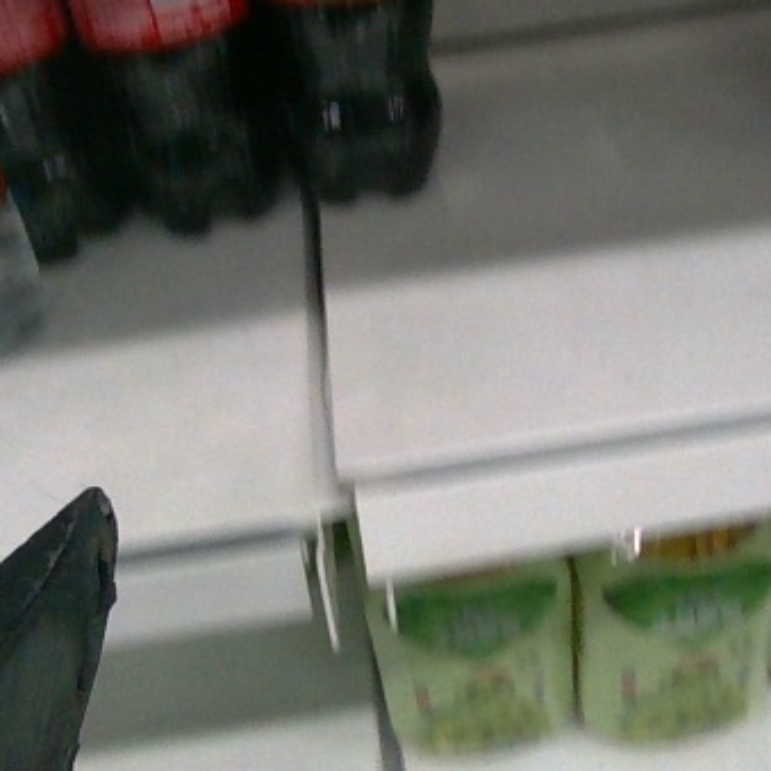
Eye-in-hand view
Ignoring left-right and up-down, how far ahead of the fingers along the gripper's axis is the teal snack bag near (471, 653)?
214 mm
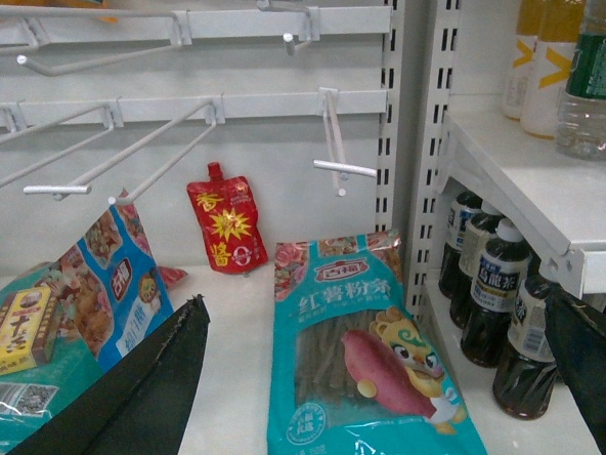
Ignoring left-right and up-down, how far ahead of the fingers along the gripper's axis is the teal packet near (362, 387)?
196 mm
